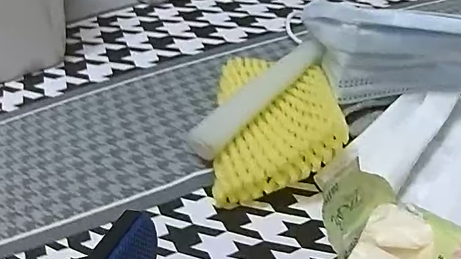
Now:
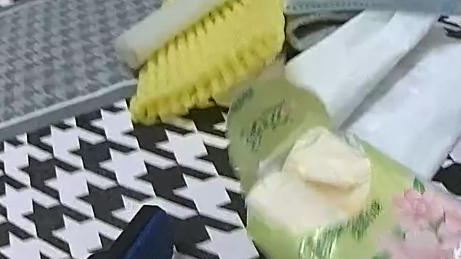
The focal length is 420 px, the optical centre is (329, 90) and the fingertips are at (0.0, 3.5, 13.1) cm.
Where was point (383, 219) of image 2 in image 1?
out of view
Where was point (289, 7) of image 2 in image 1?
[340, 98]
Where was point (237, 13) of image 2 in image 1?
[294, 106]
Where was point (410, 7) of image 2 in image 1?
[438, 87]
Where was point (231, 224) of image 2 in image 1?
out of view
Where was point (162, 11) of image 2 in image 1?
[223, 106]
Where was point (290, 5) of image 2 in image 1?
[341, 97]
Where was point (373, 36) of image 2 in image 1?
[412, 117]
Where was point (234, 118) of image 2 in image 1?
[327, 207]
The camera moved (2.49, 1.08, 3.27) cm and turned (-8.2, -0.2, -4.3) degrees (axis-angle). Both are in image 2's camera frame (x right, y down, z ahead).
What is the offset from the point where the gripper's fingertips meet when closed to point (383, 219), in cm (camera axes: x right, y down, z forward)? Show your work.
Match in image 1: out of view, so can't triangulate
Depth by eye ≈ 11.2 cm
Right of the camera ≈ 1.5 cm
Down from the camera ≈ 3.6 cm
From the fingertips = (right, down, depth) - fingertips = (1.5, 3.6, 11.2) - (0.0, 3.5, 13.1) = (1.5, 0.1, -1.9) cm
Between the fingers? yes
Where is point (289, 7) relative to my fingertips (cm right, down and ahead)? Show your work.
Match in image 1: (340, 98)
Lens distortion: small
Without the rotation = (340, 98) rotated by (8.2, 0.2, 4.3) degrees = (343, 39)
Disparity in x = 343 - 289 = 54 px
Pixels from centre = 343 - 329 = 14 px
Depth = (focal length × move right - pixels from centre × move ahead) / disparity = (420 × 2.49 - 14 × 3.27) / 54 = (1045.8 - 45.78) / 54 = 1000.02 / 54 = 18.5 cm
Right of the camera = (x - centre x) × depth / focal length = (289 - 329) × 18.5 / 420 = -1.8 cm
Down from the camera = (y - centre y) × depth / focal length = (7 - 90) × 18.5 / 420 = -3.7 cm
From the fingertips = (right, down, depth) - fingertips = (-1.8, -3.7, 18.5) - (0.0, 3.5, 13.1) = (-1.8, -7.2, 5.4) cm
Between the fingers? no
